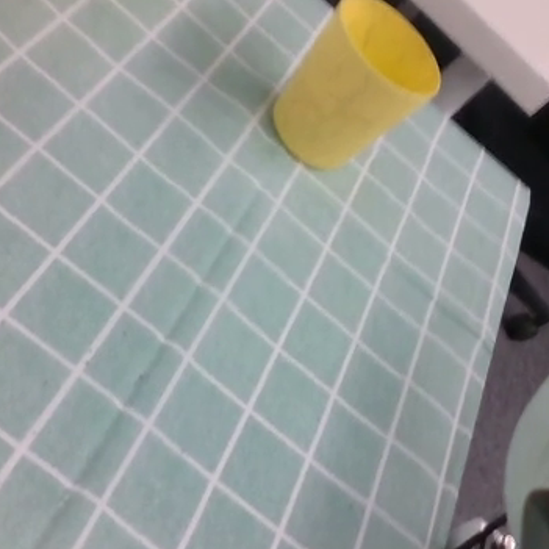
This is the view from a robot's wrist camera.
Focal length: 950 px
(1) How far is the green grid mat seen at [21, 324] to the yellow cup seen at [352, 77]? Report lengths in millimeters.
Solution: About 243 millimeters
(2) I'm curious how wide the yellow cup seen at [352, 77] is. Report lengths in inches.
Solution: About 2.7 inches
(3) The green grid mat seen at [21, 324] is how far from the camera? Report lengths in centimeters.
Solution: About 40.5 centimeters
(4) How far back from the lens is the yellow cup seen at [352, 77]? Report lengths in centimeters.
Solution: About 53.3 centimeters
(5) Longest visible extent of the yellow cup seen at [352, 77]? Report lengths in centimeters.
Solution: About 10.5 centimeters
